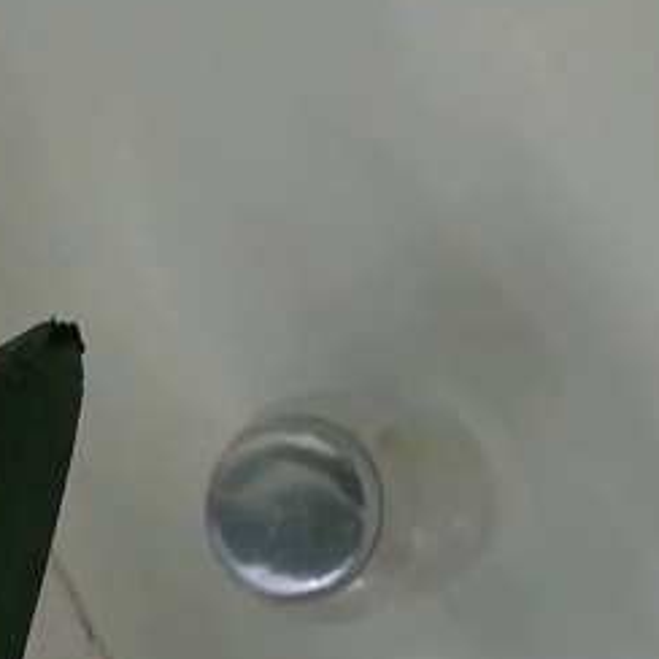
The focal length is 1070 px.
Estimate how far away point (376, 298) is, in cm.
45.3
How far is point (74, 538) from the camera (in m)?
0.47
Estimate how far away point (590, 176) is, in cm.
43.9
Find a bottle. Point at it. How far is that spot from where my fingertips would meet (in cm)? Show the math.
Where the fingertips would meet: at (393, 348), depth ≈ 14.9 cm
Bottle: at (349, 503), depth ≈ 31.0 cm
Ahead = object depth - fingertip depth = 31.0 - 14.9 = 16.1 cm
Right of the fingertips ≈ -1.6 cm
Down from the fingertips ≈ 6.9 cm
Total distance = sqrt(ahead^2 + right^2 + down^2) = sqrt(16.1^2 + (-1.6)^2 + 6.9^2) = 17.6 cm
